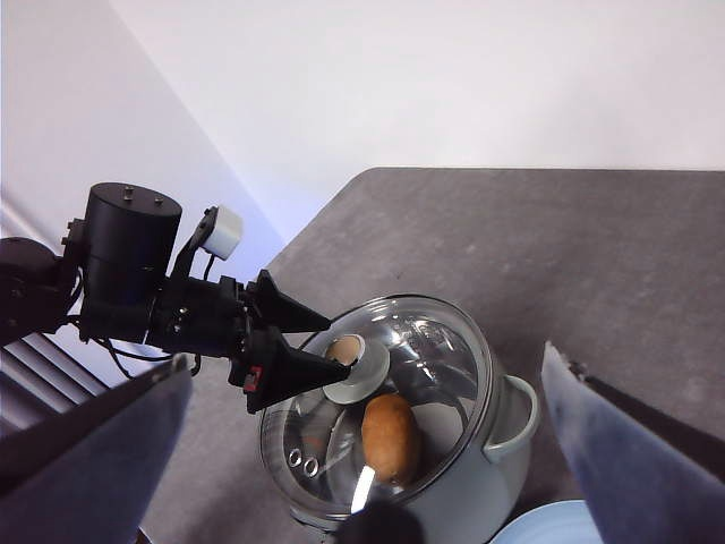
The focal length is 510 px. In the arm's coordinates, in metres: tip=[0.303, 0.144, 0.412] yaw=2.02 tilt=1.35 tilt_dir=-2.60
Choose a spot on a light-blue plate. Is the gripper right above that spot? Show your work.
Light-blue plate: pixel (564, 521)
Where the gripper would land: below the picture
Error right in the picture ≈ 0.031 m
Error up in the picture ≈ 0.144 m
Picture right, in the arm's axes = (cos(yaw), sin(yaw)) = (cos(2.02), sin(2.02)) = (-0.434, 0.901)
Picture up, in the arm's axes = (-sin(yaw), cos(yaw)) = (-0.901, -0.434)
Move = error right × picture right + error up × picture up = 0.031 × (-0.434, 0.901) + 0.144 × (-0.901, -0.434) = (-0.143, -0.035) m
New position = tip + move = (0.303, 0.144) + (-0.143, -0.035) = (0.160, 0.109) m
Length of the move = √((-0.143)² + (-0.035)²) = 0.147 m
Lined up (within 0.02 m)? 0.147 ≥ 0.02, so no
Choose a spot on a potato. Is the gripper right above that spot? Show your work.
Potato: pixel (391, 435)
Where the gripper would land: below the picture
Error right in the picture ≈ -0.094 m
Error up in the picture ≈ 0.205 m
Picture right, in the arm's axes = (cos(yaw), sin(yaw)) = (cos(2.02), sin(2.02)) = (-0.434, 0.901)
Picture up, in the arm's axes = (-sin(yaw), cos(yaw)) = (-0.901, -0.434)
Move = error right × picture right + error up × picture up = -0.094 × (-0.434, 0.901) + 0.205 × (-0.901, -0.434) = (-0.144, -0.174) m
New position = tip + move = (0.303, 0.144) + (-0.144, -0.174) = (0.159, -0.030) m
Length of the move = √((-0.144)² + (-0.174)²) = 0.226 m
Lined up (within 0.02 m)? 0.226 ≥ 0.02, so no
